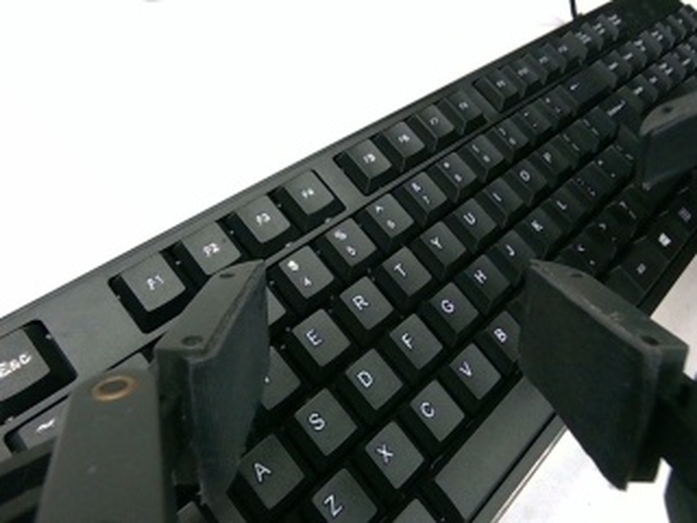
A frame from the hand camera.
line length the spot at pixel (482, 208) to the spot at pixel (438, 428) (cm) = 8.6
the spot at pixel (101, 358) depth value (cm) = 12.4
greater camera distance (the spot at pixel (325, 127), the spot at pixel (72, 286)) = spot at pixel (325, 127)
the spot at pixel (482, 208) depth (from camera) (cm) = 18.2
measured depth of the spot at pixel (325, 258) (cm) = 15.6
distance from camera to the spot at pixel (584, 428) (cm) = 8.2
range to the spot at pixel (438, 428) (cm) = 13.8
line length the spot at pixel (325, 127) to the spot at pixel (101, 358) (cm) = 12.9
